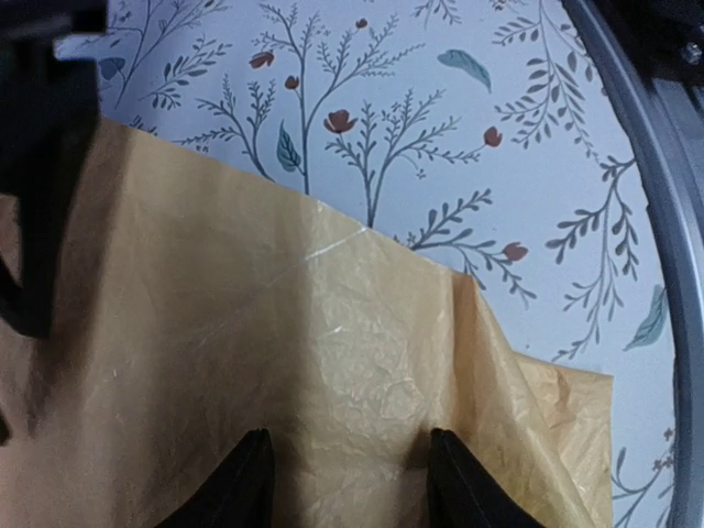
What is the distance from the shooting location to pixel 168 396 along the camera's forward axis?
0.106 m

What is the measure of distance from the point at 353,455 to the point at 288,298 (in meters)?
0.050

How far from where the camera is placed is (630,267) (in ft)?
0.335

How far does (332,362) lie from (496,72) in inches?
5.04

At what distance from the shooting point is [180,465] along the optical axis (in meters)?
0.100

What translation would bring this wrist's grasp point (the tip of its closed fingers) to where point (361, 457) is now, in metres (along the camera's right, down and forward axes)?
(0.003, 0.003, 0.001)

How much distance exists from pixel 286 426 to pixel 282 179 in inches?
3.24

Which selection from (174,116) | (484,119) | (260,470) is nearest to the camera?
(260,470)

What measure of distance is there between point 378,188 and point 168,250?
0.246ft

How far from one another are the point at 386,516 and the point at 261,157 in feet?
0.419

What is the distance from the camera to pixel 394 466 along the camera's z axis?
94 mm

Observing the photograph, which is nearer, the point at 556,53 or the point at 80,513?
the point at 80,513

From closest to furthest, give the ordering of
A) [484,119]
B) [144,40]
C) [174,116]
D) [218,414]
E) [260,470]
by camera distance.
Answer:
[260,470]
[218,414]
[484,119]
[174,116]
[144,40]

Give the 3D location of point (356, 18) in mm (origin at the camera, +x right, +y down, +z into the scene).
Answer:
(4, -115, 154)

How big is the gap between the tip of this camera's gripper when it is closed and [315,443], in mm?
10

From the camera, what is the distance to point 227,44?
161 millimetres

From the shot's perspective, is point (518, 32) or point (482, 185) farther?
point (518, 32)

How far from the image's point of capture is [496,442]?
9.1 cm

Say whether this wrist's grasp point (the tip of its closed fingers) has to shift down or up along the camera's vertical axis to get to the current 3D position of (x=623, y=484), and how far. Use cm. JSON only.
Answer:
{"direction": "down", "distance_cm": 2.0}

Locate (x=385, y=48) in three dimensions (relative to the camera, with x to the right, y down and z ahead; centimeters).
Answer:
(1.6, -9.1, 14.4)

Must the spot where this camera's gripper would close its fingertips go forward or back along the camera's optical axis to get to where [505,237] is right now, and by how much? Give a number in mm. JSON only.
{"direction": "forward", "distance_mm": 19}

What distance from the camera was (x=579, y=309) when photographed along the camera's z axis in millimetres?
102

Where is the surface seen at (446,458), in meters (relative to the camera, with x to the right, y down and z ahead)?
(0.023, 0.047, 0.078)

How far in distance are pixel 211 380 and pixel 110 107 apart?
0.156 m

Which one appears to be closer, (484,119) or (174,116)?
(484,119)

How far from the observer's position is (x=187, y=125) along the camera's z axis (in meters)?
0.146

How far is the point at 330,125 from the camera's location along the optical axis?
13.4 cm
